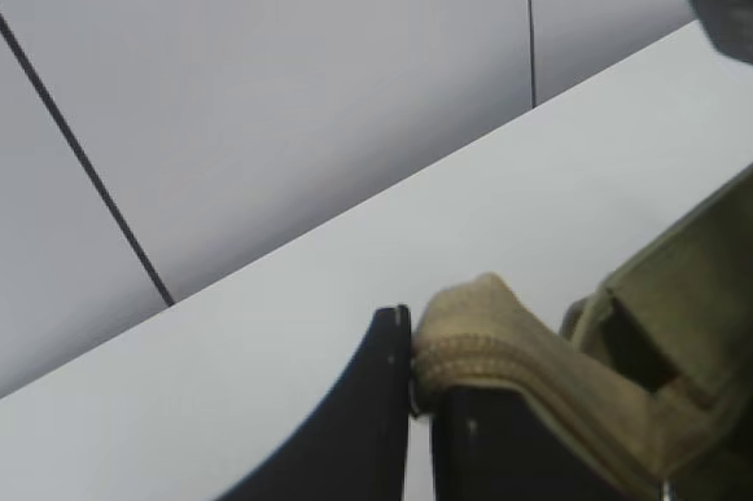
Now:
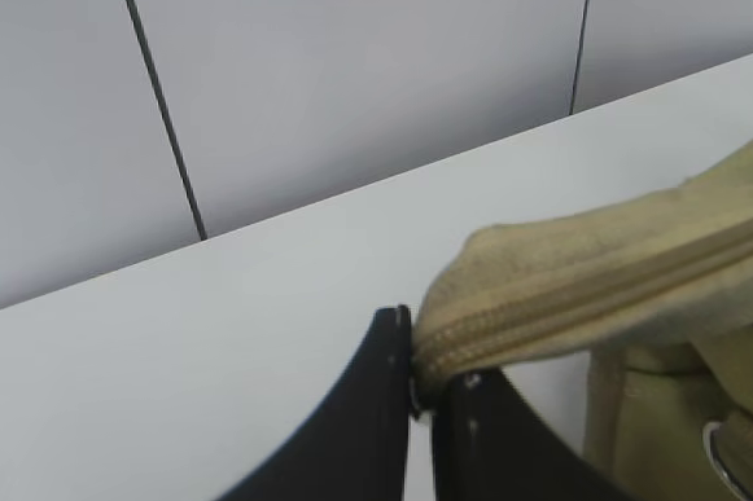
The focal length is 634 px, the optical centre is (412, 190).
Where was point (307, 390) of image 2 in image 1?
hidden
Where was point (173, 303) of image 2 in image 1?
[140, 388]
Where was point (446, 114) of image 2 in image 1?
[402, 128]
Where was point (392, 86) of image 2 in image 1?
[338, 111]
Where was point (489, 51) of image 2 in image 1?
[434, 56]
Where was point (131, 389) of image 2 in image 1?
[106, 492]
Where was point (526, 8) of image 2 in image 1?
[465, 6]
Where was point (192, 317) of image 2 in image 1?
[162, 400]
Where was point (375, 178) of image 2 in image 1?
[339, 206]
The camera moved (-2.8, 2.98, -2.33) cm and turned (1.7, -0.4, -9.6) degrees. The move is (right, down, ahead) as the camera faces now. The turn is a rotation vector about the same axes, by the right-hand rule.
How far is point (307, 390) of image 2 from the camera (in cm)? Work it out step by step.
Match in image 1: hidden, so can't triangulate
Estimated depth ≈ 36.2 cm
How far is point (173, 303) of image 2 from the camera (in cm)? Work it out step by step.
Match in image 1: (140, 388)
Lens distortion: small
Corrected for the turn = (140, 388) rotated by (-1.7, 0.4, 9.6) degrees = (112, 360)
Shift in x = 112 - 173 = -61 px
Pixels from centre = 112 - 412 = -300 px
Depth = (focal length · move right - pixels from centre · move ahead) / shift = (634 · (-2.8) - (-300) · (-2.33)) / (-61) = (-1775.2 - 699) / (-61) = -2474.2 / (-61) = 40.6 cm
